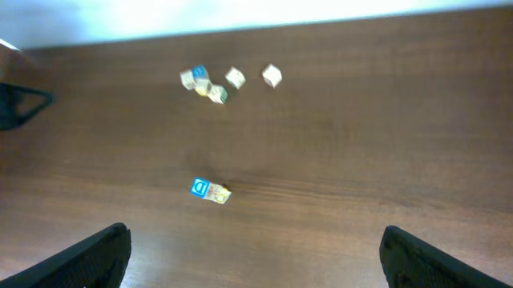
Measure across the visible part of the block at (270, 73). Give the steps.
True span ≈ 4.5 cm
Edges: (265, 68), (279, 82)
Span in the image = √((279 − 265)² + (82 − 68)²) = 20 px
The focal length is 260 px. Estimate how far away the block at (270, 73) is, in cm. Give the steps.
Distance from the camera = focal length × true span / span in the image = 260 × 4.5 / 20 = 58.5 cm
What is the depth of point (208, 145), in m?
0.601
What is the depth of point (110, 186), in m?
0.635
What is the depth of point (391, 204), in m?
0.473
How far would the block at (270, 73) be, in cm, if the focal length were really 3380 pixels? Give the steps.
Distance from the camera = focal length × true span / span in the image = 3380 × 4.5 / 20 = 760.5 cm
